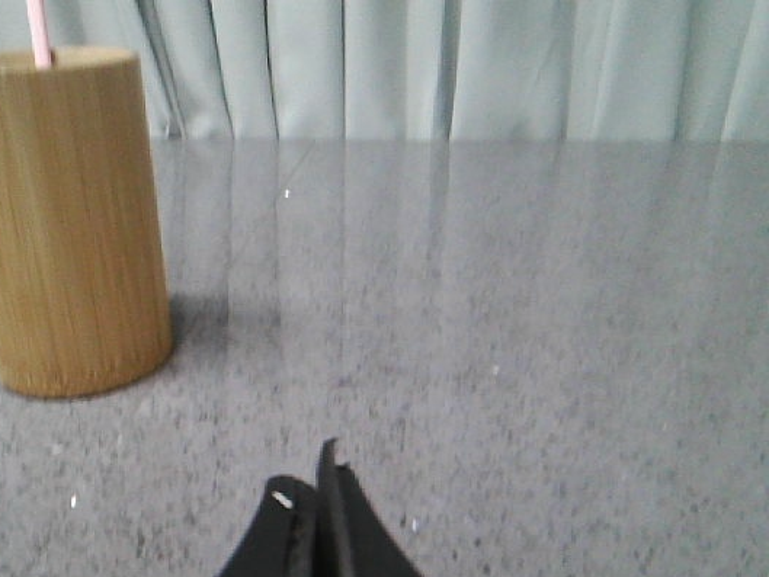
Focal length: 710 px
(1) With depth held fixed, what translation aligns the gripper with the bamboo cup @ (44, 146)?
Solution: 9.6 cm left; 4.2 cm up
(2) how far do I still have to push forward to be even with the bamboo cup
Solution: 16.9 cm
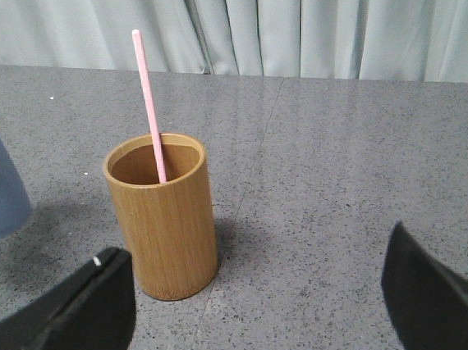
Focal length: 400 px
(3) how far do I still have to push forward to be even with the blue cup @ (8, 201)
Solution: 23.3 cm
